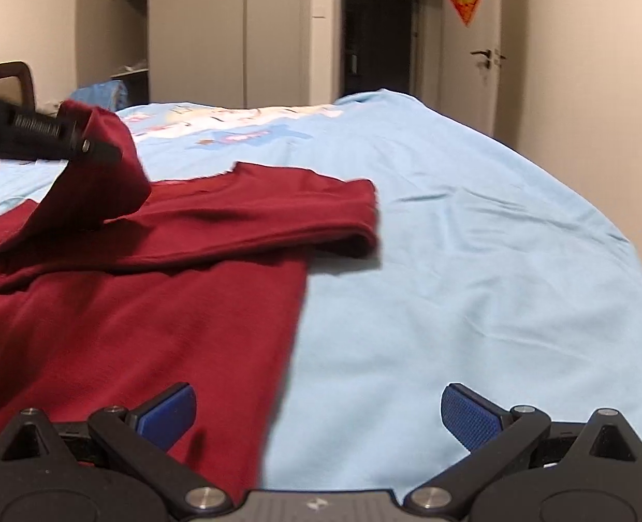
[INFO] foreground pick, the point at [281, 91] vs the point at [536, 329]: The point at [536, 329]
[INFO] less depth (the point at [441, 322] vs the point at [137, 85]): The point at [441, 322]
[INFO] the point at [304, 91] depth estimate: 8.8 ft
